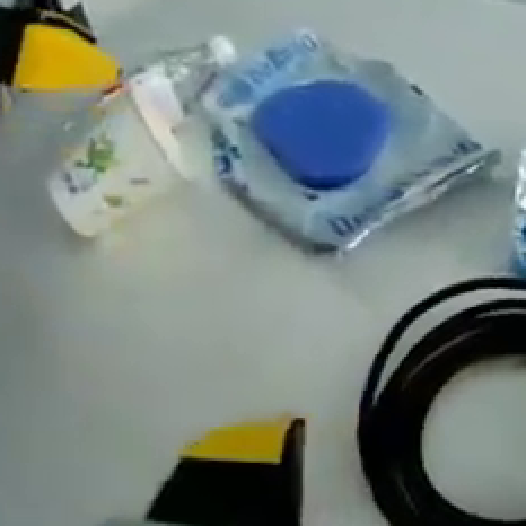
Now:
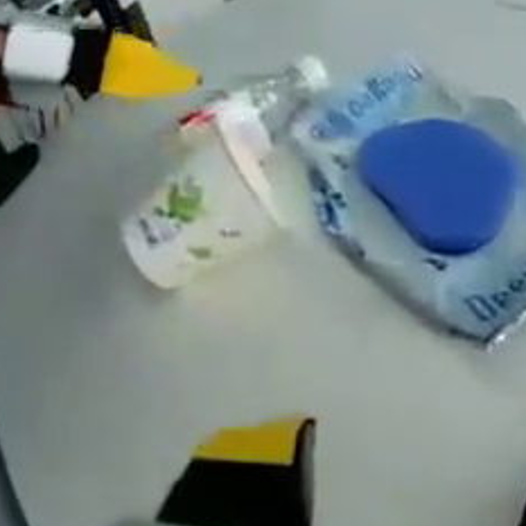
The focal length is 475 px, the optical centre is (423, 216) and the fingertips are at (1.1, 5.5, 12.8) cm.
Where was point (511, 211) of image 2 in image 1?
[381, 150]
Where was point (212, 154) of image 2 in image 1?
[126, 115]
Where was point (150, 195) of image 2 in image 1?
[72, 152]
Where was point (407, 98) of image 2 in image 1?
[302, 65]
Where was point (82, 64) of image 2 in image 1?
out of view
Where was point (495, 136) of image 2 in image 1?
[374, 92]
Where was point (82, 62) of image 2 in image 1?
out of view
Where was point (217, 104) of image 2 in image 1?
[135, 78]
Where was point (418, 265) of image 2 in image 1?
[293, 198]
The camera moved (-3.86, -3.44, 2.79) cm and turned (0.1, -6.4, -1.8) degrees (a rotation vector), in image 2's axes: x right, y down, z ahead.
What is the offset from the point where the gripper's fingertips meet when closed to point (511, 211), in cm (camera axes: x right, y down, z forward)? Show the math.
In image 1: (381, 150)
Lens distortion: small
With the camera's turn undone = (381, 150) rotated by (-0.1, 6.4, 1.8) degrees = (436, 151)
Parallax in x = 436 − 511 = -75 px
Pixels from centre = 436 − 423 = 13 px
Depth = (focal length × move right − pixels from centre × move ahead) / parallax = (475 × (-3.86) − 13 × 2.79) / (-75) = (-1833.5 − 36.27) / (-75) = -1869.77 / (-75) = 24.9 cm
Right of the camera = (x − centre x) × depth / focal length = (511 − 423) × 24.9 / 475 = 4.6 cm
Down from the camera = (y − centre y) × depth / focal length = (211 − 216) × 24.9 / 475 = -0.3 cm
From the fingertips = (right, down, depth) − fingertips = (4.6, -0.3, 24.9) − (1.1, 5.5, 12.8) = (3.5, -5.8, 12.1) cm
Would closing now pinch that exact spot? no
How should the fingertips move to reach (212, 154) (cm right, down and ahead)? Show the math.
In image 1: (126, 115)
Lens distortion: too large to triangulate
Estimated depth ≈ 22.3 cm
Right of the camera ≈ -10.7 cm
Down from the camera ≈ -3.1 cm
From the fingertips = (right, down, depth) − fingertips = (-10.7, -3.1, 22.3) − (1.1, 5.5, 12.8) = (-11.8, -8.6, 9.5) cm
Would closing now pinch that exact spot? no
